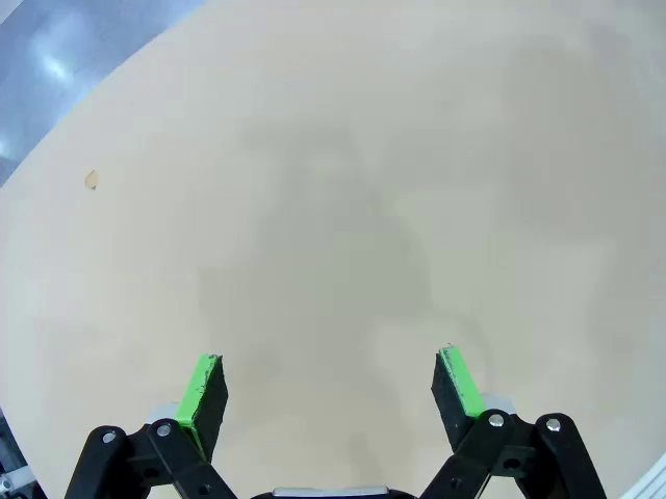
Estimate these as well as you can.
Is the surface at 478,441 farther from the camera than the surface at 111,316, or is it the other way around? surface at 111,316
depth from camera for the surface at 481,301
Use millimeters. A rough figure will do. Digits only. 244
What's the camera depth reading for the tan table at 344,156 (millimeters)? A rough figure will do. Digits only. 265
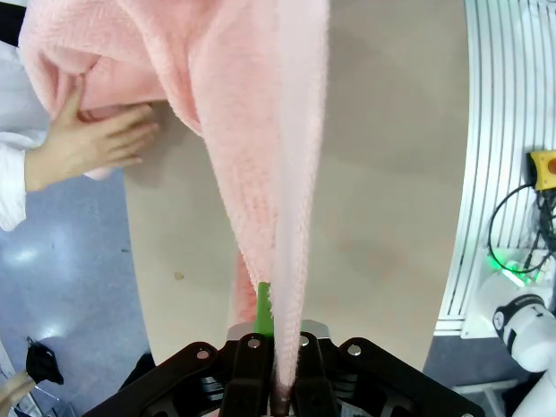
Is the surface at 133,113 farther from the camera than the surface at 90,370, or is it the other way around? surface at 90,370
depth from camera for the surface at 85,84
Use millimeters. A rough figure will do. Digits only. 408
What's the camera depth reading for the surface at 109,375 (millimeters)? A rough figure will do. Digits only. 1969
